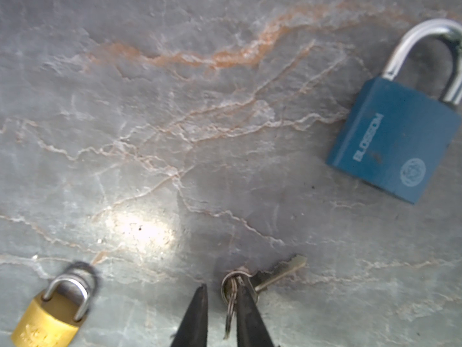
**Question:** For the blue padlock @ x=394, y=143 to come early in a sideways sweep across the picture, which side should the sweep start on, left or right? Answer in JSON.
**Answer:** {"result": "right"}

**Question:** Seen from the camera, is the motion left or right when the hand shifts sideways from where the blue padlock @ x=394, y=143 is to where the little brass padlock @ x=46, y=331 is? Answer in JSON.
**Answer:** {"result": "left"}

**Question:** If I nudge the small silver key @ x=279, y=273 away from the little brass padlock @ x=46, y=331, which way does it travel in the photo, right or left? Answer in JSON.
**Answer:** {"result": "right"}

